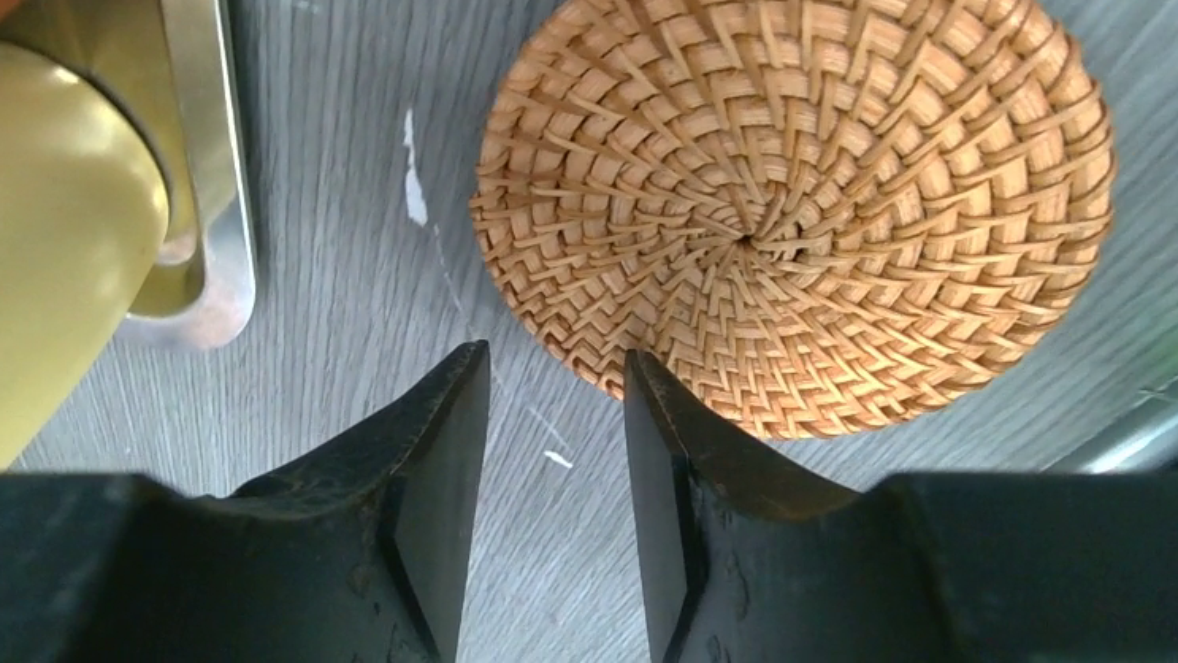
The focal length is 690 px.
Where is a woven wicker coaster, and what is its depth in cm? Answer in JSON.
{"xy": [796, 167], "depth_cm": 11.3}
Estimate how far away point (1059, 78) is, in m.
0.094
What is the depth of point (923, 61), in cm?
9.7
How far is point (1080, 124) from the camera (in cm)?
9.7
